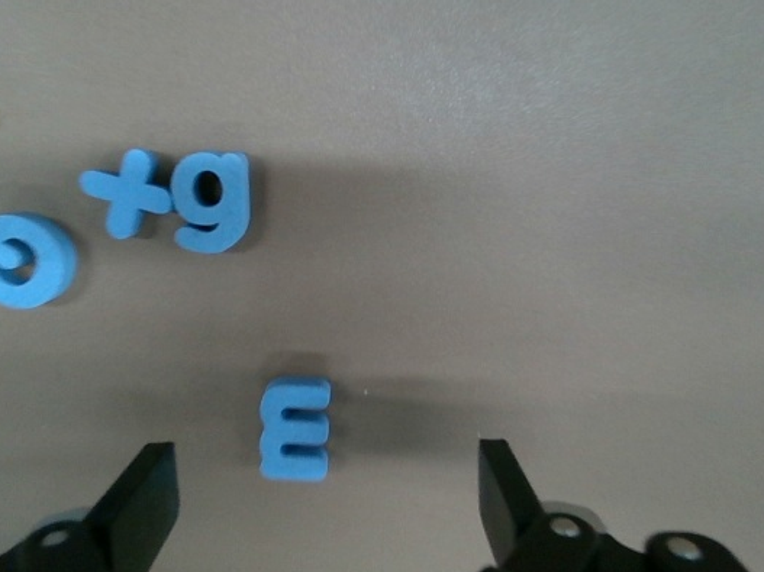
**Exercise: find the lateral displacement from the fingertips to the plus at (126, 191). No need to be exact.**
6 centimeters left

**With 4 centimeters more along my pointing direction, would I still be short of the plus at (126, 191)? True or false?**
false

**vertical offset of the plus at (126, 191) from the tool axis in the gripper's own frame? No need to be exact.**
8 centimeters up

